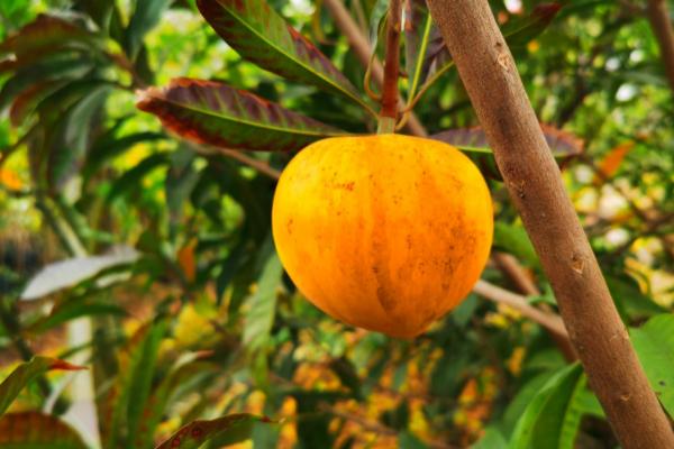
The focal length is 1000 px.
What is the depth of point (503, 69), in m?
0.326
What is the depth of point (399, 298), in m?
0.371
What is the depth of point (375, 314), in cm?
37.9
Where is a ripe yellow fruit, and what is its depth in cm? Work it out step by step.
Pixel: (382, 229)
Opposite edges: (274, 209), (488, 249)
Apparent span = sqrt((488 - 274)**2 + (249 - 209)**2) = 218 px
True span ~ 8.0 cm
Distance = focal length * true span / apparent span = 1000 * 8.0 / 218 = 36.7 cm
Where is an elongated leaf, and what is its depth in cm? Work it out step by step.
Pixel: (229, 118)
Opposite edges: (142, 98), (339, 134)
Apparent span = sqrt((339 - 142)**2 + (134 - 98)**2) = 200 px
True span ~ 8.2 cm
Distance = focal length * true span / apparent span = 1000 * 8.2 / 200 = 41.0 cm
